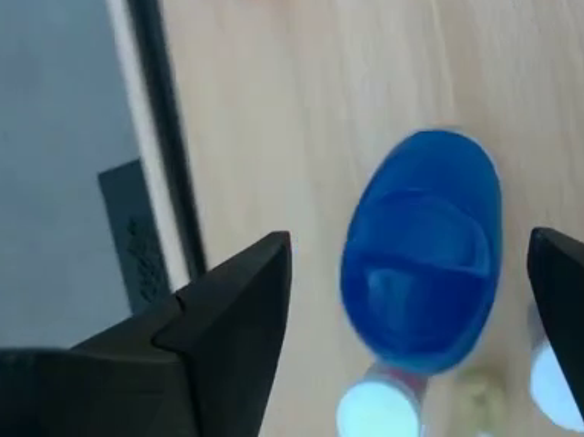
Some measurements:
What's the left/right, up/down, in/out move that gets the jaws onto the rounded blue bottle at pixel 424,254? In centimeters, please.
0.4 centimetres right, 0.6 centimetres down and 0.9 centimetres forward
